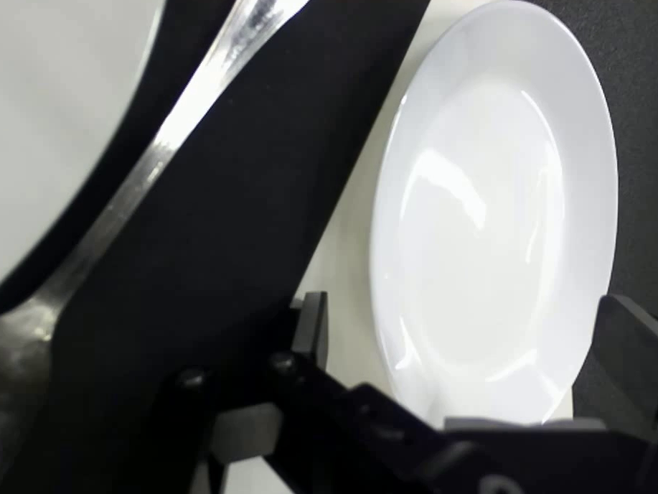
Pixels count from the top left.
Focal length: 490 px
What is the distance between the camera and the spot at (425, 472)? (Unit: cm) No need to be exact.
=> I'd estimate 7 cm.
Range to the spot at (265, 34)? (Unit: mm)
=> Around 139 mm.
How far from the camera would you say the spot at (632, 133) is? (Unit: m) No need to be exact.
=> It's 2.19 m away.
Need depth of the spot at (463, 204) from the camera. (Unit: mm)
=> 208 mm.
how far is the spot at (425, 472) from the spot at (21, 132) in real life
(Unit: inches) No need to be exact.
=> Around 3 in.
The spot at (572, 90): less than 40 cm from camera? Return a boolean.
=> true
